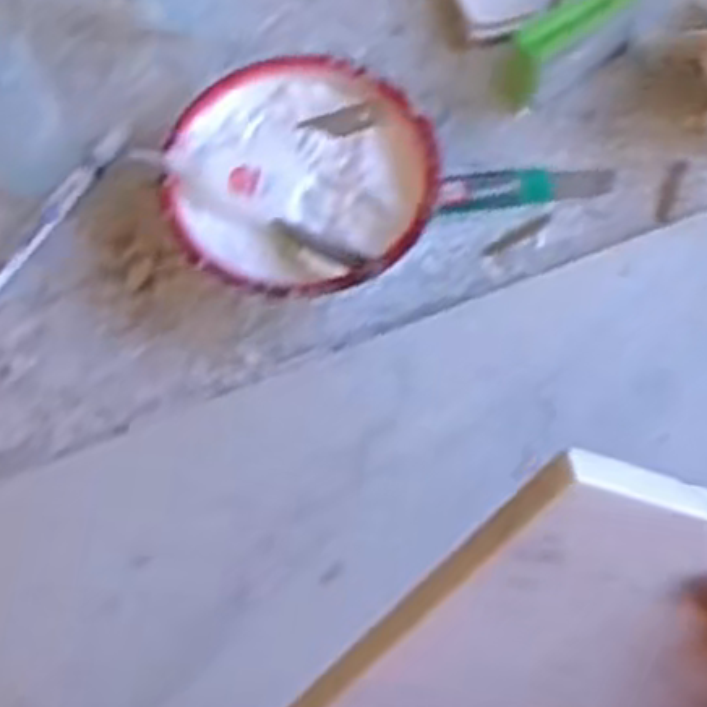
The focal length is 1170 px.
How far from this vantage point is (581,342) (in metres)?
0.730

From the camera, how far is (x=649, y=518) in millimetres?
281

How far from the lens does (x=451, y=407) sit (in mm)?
723

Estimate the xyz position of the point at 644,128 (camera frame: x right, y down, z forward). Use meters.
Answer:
(0.205, -0.157, 0.796)

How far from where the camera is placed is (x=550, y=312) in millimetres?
740

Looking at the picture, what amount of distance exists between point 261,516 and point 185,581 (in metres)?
0.054

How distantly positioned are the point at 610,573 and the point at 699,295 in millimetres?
474

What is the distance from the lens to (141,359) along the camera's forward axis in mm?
758

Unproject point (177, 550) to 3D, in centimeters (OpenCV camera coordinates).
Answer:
(-9.9, 11.1, 70.3)

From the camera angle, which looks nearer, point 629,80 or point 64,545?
point 64,545

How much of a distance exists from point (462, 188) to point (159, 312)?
0.700 feet

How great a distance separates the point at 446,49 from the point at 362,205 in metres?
0.159

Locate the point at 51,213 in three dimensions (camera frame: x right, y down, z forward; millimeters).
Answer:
(-199, -94, 791)

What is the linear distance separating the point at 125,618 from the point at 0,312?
21.6cm

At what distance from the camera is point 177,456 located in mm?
727

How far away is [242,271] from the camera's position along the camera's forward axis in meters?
0.743

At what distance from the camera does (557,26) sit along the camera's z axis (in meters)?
0.758

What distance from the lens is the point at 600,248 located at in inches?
30.04

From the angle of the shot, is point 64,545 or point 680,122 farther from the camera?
point 680,122

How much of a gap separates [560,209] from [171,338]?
270 millimetres
